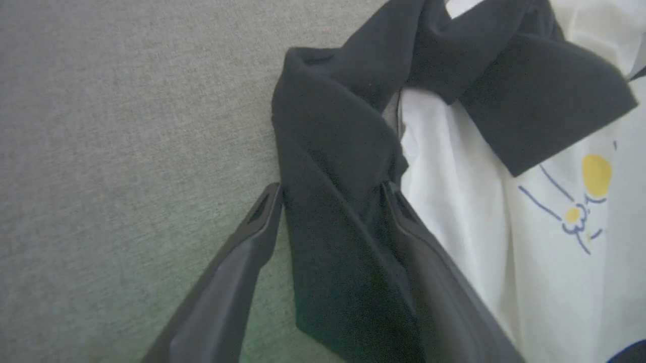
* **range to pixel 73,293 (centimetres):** 9.0
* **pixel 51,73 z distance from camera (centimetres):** 12.2
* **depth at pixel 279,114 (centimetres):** 12.2
